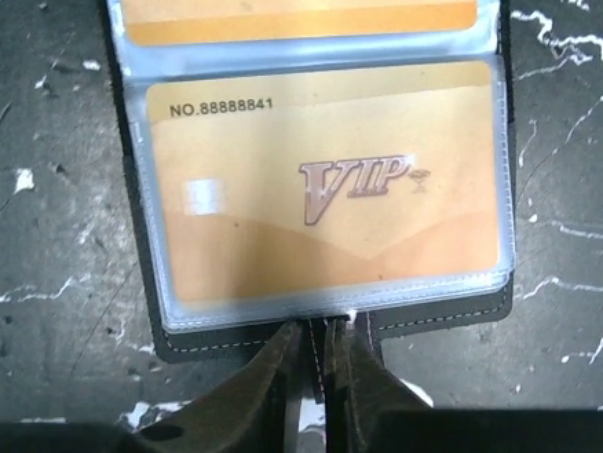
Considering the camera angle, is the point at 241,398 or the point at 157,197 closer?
the point at 241,398

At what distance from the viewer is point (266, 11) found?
133 mm

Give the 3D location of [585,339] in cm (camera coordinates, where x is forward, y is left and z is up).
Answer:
(16.3, -9.0, -3.6)

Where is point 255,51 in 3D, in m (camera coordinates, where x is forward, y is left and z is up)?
(0.134, 0.011, 0.042)

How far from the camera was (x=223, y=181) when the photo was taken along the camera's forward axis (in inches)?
5.36

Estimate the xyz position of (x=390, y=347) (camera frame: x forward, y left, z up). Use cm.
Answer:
(15.9, -2.7, -3.6)

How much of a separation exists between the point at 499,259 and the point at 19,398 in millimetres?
138

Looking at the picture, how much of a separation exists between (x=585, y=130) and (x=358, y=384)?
11.0 cm

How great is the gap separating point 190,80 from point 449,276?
0.267 ft

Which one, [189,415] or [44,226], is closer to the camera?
[189,415]

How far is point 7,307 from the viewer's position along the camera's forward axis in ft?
0.491

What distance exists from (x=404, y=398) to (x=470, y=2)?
10.0cm

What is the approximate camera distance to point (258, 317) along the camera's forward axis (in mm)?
141

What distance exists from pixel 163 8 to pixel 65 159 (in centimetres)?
4.6

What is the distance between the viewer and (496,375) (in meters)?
0.163

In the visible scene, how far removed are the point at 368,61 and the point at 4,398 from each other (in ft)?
0.440

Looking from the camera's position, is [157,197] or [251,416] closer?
[251,416]

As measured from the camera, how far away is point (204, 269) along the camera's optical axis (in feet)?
0.453

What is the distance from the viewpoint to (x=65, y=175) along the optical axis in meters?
0.146

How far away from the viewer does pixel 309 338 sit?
0.490 ft

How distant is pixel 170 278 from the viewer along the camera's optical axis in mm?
138
